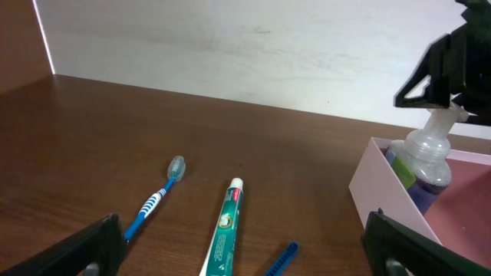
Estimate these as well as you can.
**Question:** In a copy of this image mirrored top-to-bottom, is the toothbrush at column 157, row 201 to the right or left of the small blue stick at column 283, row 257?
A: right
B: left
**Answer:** B

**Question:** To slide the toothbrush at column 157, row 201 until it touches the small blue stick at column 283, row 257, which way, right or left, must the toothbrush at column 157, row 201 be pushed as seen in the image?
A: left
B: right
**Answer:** B

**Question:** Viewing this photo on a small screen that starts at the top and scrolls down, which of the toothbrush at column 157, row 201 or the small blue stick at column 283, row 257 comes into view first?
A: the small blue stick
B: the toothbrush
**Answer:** B

